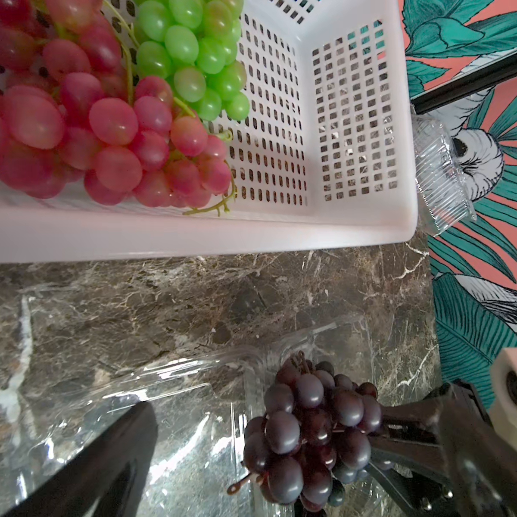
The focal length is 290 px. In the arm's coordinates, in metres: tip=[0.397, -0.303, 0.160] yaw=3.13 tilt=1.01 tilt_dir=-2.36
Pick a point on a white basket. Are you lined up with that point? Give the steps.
White basket: pixel (320, 158)
Spot straight below the gripper: (134, 364)
Error right in the image ≈ 0.169 m
Error up in the image ≈ 0.187 m
Image right, in the arm's axes = (cos(yaw), sin(yaw)) = (cos(3.13), sin(3.13)) = (-1.000, 0.012)
Image up, in the arm's axes = (-sin(yaw), cos(yaw)) = (-0.012, -1.000)
Move = error right · image right + error up · image up = 0.169 · (-1.000, 0.012) + 0.187 · (-0.012, -1.000) = (-0.171, -0.185) m
Target = tip + move = (0.397, -0.303) + (-0.171, -0.185) = (0.226, -0.488) m
Length of the move = √((-0.171)² + (-0.185)²) = 0.252 m
Lined up (within 0.02 m)? 0.252 ≥ 0.02, so no
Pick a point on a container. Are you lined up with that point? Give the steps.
Container: pixel (205, 392)
Spot straight below the gripper: (134, 364)
Error right in the image ≈ 0.052 m
Error up in the image ≈ -0.026 m
Image right, in the arm's axes = (cos(yaw), sin(yaw)) = (cos(3.13), sin(3.13)) = (-1.000, 0.012)
Image up, in the arm's axes = (-sin(yaw), cos(yaw)) = (-0.012, -1.000)
Move = error right · image right + error up · image up = 0.052 · (-1.000, 0.012) + (-0.026) · (-0.012, -1.000) = (-0.052, 0.027) m
Target = tip + move = (0.397, -0.303) + (-0.052, 0.027) = (0.345, -0.276) m
Length of the move = √((-0.052)² + 0.027²) = 0.059 m
Lined up (within 0.02 m)? 0.059 ≥ 0.02, so no
